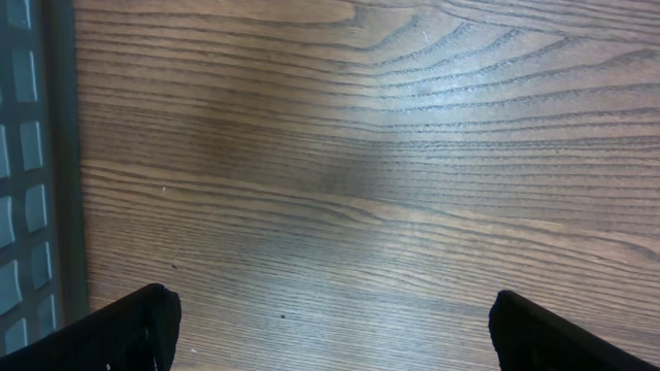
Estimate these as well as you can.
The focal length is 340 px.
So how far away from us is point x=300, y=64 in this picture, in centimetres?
Around 21.5 cm
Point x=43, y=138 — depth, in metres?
Around 0.189 m
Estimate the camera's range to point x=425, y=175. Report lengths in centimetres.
Around 22.9 cm
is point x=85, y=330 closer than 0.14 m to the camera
Yep
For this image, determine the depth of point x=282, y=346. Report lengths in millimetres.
Around 269 mm
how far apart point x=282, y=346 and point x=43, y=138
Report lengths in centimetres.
Around 21.6 cm
